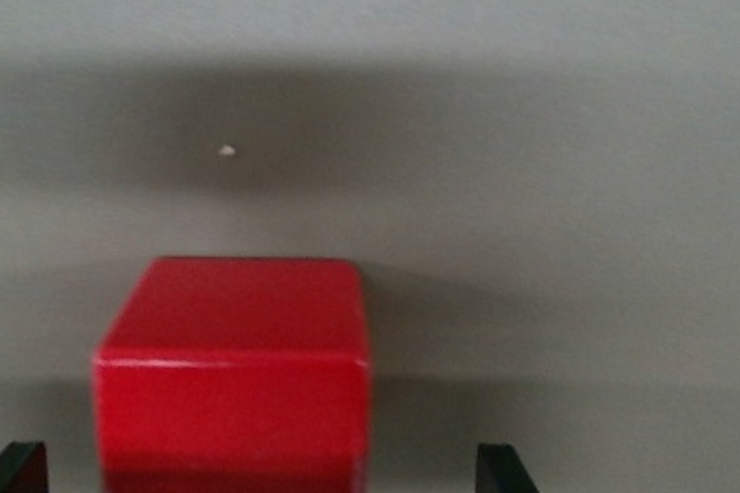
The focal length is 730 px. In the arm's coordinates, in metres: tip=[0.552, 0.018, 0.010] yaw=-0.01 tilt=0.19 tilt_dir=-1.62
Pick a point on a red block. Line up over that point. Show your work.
Red block: at (235, 360)
Where the gripper would land: (263, 460)
Error right in the picture ≈ -0.002 m
Error up in the picture ≈ 0.040 m
Picture right, in the arm's axes = (cos(yaw), sin(yaw)) = (cos(-0.01), sin(-0.01)) = (1.000, -0.010)
Picture up, in the arm's axes = (-sin(yaw), cos(yaw)) = (0.010, 1.000)
Move = error right · picture right + error up · picture up = -0.002 · (1.000, -0.010) + 0.040 · (0.010, 1.000) = (-0.002, 0.040) m
Target = tip + move = (0.552, 0.018) + (-0.002, 0.040) = (0.550, 0.058) m
Length of the move = √((-0.002)² + 0.040²) = 0.040 m
Lined up to begin with (within 0.02 m)? 0.040 ≥ 0.02, so no
